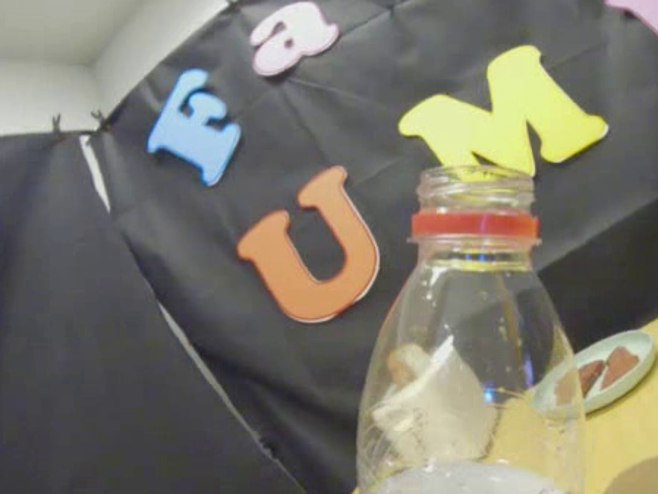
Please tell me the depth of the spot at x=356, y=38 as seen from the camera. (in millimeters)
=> around 1080 millimeters
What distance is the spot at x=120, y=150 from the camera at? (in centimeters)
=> around 143.0 centimeters
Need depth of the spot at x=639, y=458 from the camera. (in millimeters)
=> around 367 millimeters
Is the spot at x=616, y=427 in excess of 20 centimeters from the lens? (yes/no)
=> yes
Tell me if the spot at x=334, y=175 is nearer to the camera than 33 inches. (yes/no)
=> no
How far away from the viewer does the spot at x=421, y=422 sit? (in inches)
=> around 3.6 inches
